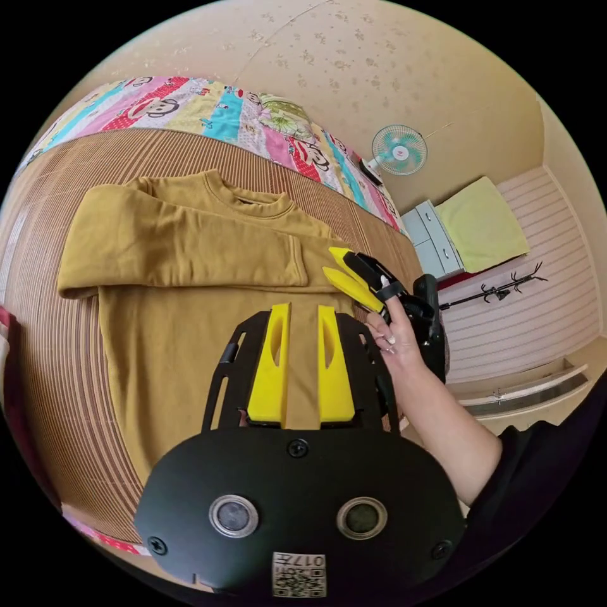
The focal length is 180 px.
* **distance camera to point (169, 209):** 216 millimetres
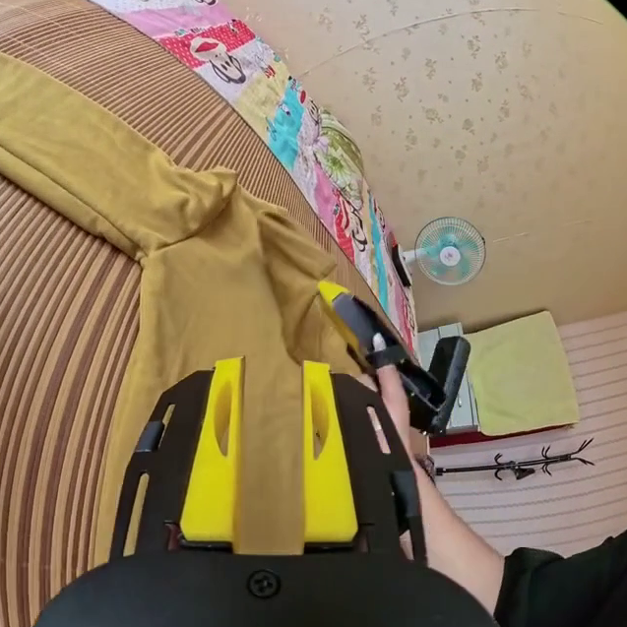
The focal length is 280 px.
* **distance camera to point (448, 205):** 1659 millimetres
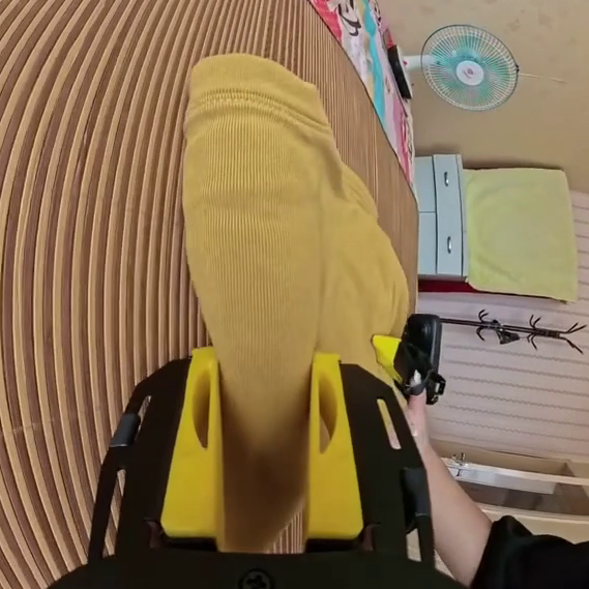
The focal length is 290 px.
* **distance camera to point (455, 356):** 2476 millimetres
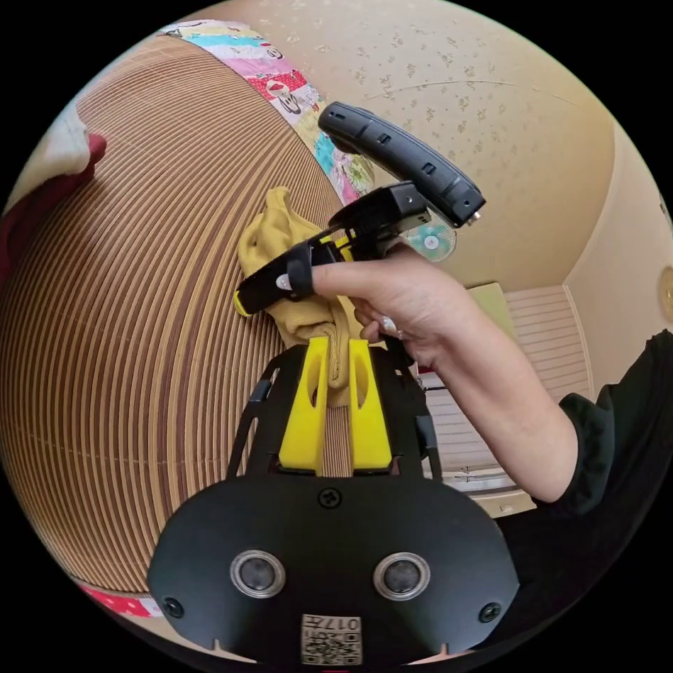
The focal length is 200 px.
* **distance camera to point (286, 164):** 370 millimetres
